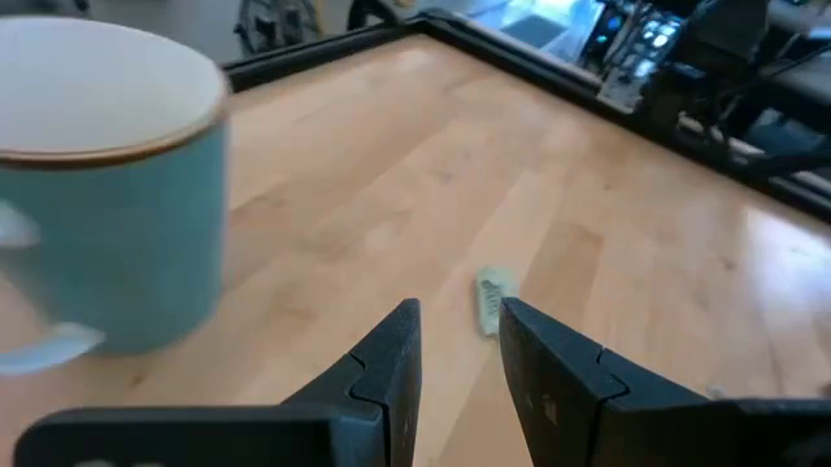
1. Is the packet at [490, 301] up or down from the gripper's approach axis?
Down.
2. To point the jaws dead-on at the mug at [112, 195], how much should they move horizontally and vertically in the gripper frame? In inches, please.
Left 4.2 inches, then up 0.9 inches.
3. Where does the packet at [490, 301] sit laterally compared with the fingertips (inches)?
Right 1.4 inches.
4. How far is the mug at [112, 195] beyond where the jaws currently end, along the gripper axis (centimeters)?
3.0 centimeters.
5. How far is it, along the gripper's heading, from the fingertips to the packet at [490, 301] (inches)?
5.9 inches.
